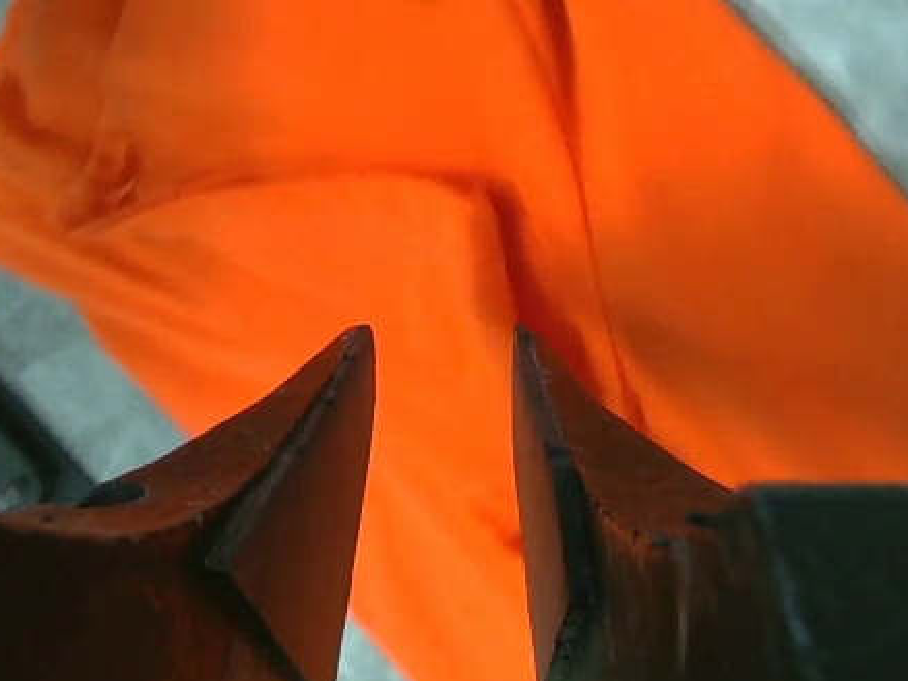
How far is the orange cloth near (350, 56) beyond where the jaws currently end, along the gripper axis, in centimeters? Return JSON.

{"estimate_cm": 6.5}

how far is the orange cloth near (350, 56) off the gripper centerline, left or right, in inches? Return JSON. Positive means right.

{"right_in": -0.8}

